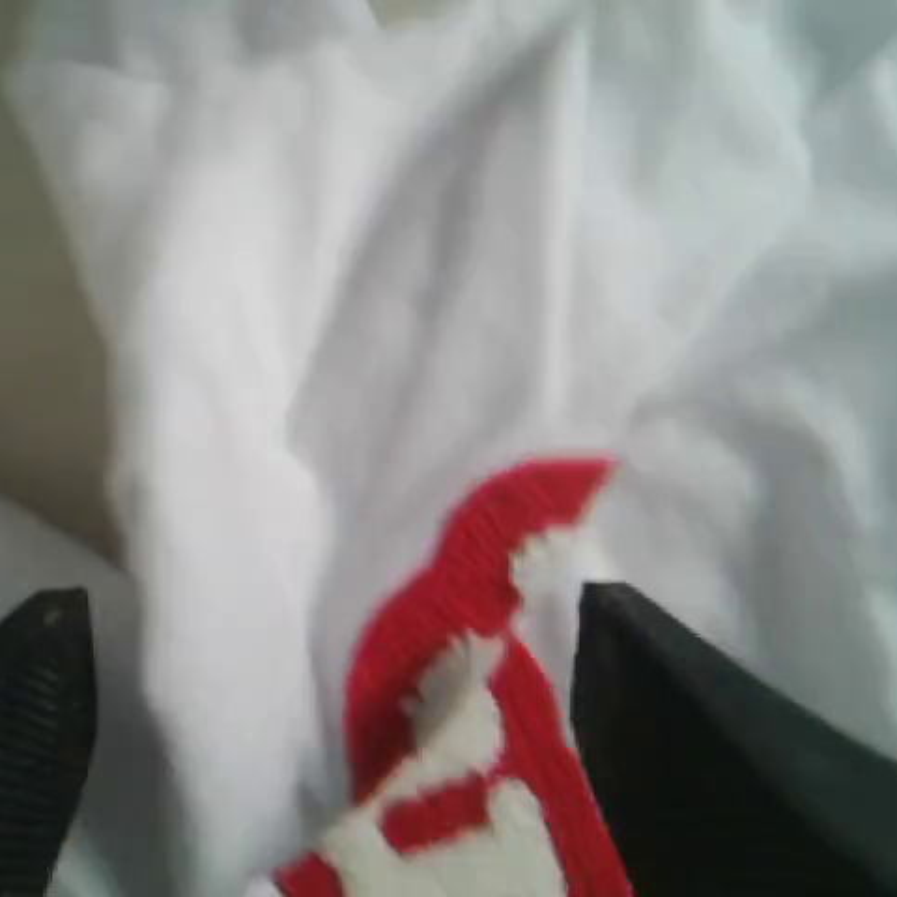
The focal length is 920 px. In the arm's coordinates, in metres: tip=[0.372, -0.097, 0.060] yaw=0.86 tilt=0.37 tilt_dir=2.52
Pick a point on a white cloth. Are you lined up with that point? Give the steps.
White cloth: at (367, 303)
Going straight down, the gripper lands at: (341, 576)
Gap right in the picture ~ 0.005 m
Gap up in the picture ~ 0.053 m
Picture right, in the arm's axes = (cos(yaw), sin(yaw)) = (cos(0.86), sin(0.86)) = (0.652, 0.758)
Picture up, in the arm's axes = (-sin(yaw), cos(yaw)) = (-0.758, 0.652)
Move = gap right * picture right + gap up * picture up = 0.005 * (0.652, 0.758) + 0.053 * (-0.758, 0.652) = (-0.037, 0.038) m
Target = tip + move = (0.372, -0.097) + (-0.037, 0.038) = (0.335, -0.059) m
Distance to move = sqrt((-0.037)**2 + 0.038**2) = 0.053 m
Lined up (within 0.02 m)? 0.053 >= 0.02, so no
